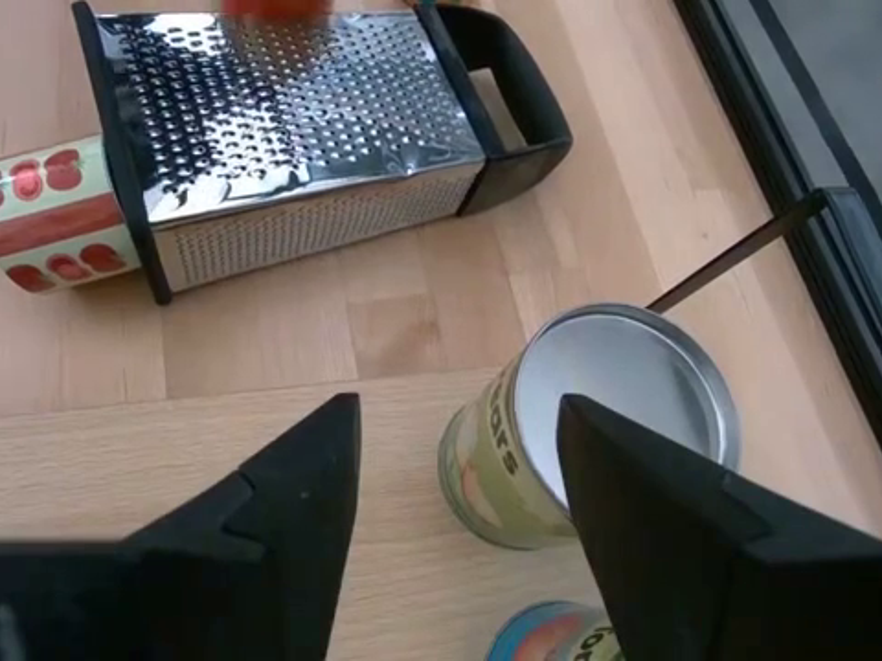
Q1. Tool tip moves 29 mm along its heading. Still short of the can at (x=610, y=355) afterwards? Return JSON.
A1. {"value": true}

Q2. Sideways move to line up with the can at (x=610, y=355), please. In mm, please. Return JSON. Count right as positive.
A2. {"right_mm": 49}

